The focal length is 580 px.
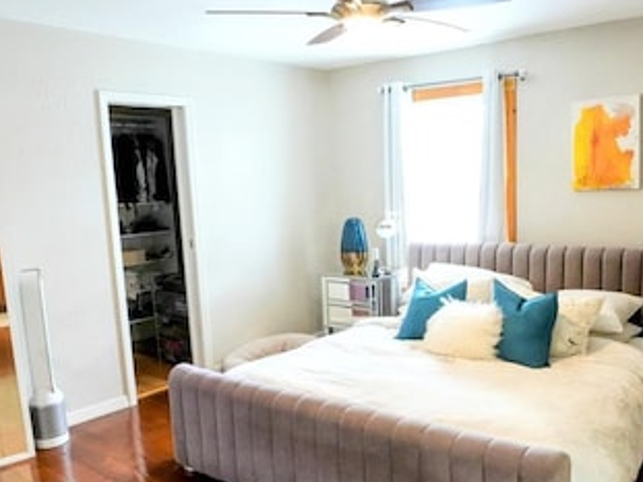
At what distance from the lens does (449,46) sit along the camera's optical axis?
4.37 metres

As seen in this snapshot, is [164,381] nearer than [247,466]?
No

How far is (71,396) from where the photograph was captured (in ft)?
13.1

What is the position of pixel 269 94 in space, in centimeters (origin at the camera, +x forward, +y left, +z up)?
(496, 39, 121)

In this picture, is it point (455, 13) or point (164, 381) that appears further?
point (164, 381)

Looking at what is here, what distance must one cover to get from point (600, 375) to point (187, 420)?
6.85ft

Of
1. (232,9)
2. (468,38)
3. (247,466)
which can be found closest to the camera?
(247,466)

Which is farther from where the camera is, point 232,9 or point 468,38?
point 468,38

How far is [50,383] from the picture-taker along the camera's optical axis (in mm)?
3800

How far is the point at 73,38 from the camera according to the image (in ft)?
12.8

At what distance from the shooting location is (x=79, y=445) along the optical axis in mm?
3660

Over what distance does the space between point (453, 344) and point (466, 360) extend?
122mm

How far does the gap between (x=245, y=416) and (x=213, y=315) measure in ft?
6.64

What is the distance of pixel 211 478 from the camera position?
3061 millimetres

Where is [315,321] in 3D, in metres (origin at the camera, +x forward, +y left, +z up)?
(5.46, 0.03, -0.77)

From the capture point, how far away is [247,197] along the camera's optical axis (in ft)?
15.9

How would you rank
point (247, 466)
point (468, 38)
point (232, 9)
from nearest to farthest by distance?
point (247, 466) → point (232, 9) → point (468, 38)

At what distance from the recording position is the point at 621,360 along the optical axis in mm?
2828

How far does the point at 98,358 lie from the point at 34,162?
1.33 meters

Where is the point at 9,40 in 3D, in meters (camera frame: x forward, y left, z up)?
(3.67, 1.76, 1.14)

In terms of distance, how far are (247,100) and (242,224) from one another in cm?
99

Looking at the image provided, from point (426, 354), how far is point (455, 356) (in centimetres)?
18

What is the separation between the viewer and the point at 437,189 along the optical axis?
4649 millimetres
